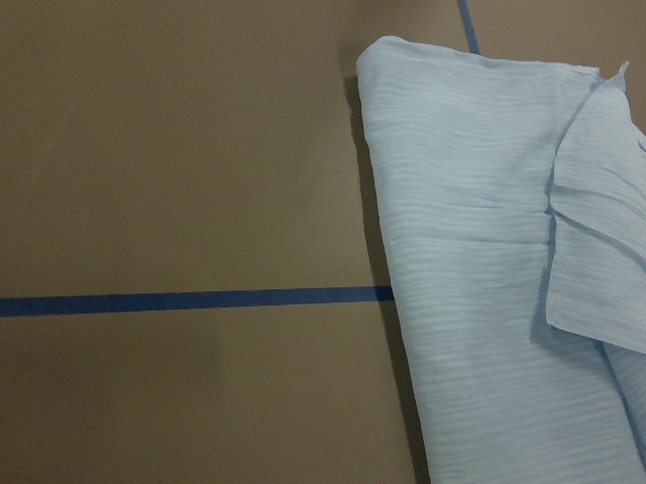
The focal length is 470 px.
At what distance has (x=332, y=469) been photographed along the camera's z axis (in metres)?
0.26

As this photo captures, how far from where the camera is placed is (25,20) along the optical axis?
0.30 meters

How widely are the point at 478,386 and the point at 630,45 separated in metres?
0.41

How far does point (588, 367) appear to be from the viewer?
32.3cm

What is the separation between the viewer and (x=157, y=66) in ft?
1.05

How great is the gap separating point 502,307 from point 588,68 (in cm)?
26.7

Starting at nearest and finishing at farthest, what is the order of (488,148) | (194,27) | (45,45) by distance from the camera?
(45,45) < (194,27) < (488,148)

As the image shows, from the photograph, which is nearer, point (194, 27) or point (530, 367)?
point (530, 367)

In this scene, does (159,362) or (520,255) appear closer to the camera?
(159,362)

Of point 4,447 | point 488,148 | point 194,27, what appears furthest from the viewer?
point 488,148

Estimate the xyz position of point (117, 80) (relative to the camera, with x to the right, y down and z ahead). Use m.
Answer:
(-0.135, -0.108, 0.307)

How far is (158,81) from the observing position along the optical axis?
31.5cm

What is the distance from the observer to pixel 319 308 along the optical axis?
29.1 centimetres

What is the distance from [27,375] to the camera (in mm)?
236

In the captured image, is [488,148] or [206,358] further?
[488,148]

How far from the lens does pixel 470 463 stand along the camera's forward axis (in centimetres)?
28.0

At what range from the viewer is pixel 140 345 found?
0.840 ft

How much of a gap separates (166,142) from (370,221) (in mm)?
144

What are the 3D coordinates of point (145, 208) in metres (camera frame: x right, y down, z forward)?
(-0.107, -0.022, 0.283)

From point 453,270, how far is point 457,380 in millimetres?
72

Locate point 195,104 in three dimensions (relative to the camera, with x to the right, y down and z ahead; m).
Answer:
(-0.086, -0.095, 0.317)

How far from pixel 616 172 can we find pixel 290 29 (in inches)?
11.20

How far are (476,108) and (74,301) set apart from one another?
1.056 feet
